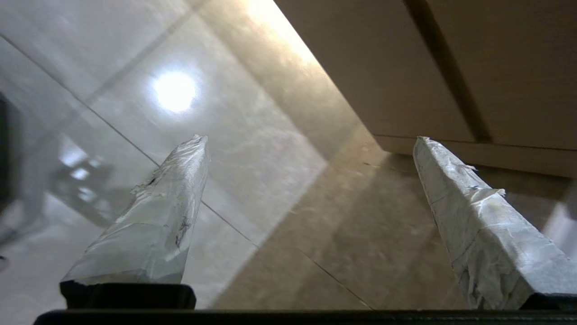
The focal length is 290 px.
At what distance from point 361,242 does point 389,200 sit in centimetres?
11.5

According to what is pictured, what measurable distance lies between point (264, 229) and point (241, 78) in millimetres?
442

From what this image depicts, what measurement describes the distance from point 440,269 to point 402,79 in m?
0.329

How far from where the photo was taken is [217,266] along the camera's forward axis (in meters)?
0.834

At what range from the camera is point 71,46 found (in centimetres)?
62.0

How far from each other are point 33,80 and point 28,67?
0.96 inches

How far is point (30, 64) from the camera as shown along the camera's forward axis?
59.4 cm

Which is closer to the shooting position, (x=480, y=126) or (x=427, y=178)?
(x=427, y=178)

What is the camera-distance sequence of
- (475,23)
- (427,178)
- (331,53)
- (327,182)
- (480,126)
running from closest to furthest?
(427,178)
(475,23)
(480,126)
(331,53)
(327,182)

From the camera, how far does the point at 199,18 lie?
724 millimetres

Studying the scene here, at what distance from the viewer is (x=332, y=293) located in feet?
1.943

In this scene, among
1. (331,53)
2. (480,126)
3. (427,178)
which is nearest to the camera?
(427,178)

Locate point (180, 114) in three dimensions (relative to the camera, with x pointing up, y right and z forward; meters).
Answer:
(0.127, -0.273, 0.735)

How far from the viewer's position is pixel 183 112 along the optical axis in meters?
0.737

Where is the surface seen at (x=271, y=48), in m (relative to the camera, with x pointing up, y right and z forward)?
(0.330, -0.049, 0.818)

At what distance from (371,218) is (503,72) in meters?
0.383

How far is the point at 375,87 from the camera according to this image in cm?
57.6

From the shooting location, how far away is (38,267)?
2.129 feet

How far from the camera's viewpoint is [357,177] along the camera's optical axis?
2.590ft

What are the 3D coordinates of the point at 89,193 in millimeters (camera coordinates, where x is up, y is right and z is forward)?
(-65, -463, 672)

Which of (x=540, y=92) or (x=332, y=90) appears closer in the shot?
(x=540, y=92)

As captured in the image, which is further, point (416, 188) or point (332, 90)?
point (332, 90)

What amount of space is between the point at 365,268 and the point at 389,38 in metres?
0.424
